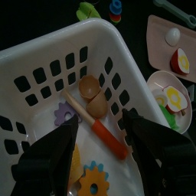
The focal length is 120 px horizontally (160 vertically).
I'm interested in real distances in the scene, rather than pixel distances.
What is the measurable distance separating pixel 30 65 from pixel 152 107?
0.17 metres

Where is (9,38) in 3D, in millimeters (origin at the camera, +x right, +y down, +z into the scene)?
(-207, -107, 276)

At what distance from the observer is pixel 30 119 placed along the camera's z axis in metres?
0.22

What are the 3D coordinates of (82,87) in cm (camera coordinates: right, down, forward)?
(-3.3, -1.7, 24.6)

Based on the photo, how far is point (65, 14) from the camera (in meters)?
0.33

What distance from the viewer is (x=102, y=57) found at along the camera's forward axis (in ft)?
0.68

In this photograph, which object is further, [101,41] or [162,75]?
[162,75]

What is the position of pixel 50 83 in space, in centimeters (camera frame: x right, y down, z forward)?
(-8.2, -2.0, 20.3)

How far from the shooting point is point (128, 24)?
1.172 feet

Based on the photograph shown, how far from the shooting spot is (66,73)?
0.21 m

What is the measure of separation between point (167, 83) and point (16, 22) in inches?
15.36

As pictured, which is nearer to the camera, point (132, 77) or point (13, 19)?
point (132, 77)

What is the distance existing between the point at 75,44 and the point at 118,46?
6.4 cm

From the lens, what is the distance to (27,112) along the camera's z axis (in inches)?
8.45

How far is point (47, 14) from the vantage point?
12.41 inches

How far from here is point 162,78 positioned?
0.973 feet

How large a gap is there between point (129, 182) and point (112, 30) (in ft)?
0.68

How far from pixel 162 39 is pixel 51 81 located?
0.34 m

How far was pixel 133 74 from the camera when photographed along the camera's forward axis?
0.17m

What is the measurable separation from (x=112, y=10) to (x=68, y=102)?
0.727 feet

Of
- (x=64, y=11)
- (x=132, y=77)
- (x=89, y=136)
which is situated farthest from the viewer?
(x=64, y=11)

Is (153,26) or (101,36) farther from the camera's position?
(153,26)

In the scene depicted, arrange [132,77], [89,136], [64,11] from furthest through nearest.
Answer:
[64,11]
[89,136]
[132,77]
